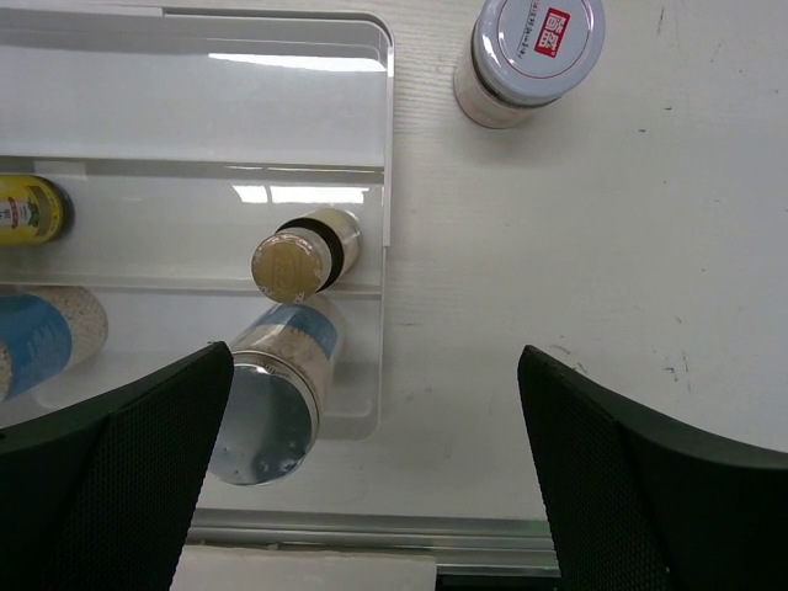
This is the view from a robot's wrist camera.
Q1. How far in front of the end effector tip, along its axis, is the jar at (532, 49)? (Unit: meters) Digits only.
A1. 0.159

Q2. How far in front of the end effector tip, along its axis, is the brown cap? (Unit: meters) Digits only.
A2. 0.047

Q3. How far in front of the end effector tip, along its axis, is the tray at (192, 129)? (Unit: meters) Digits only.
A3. 0.208

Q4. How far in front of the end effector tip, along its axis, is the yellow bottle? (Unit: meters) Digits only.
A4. 0.145

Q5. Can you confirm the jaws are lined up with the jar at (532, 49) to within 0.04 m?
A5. no

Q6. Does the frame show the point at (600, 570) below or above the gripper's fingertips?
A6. below

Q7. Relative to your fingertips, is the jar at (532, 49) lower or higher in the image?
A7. higher

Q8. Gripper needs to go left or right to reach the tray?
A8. left

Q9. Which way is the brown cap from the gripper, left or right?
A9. left

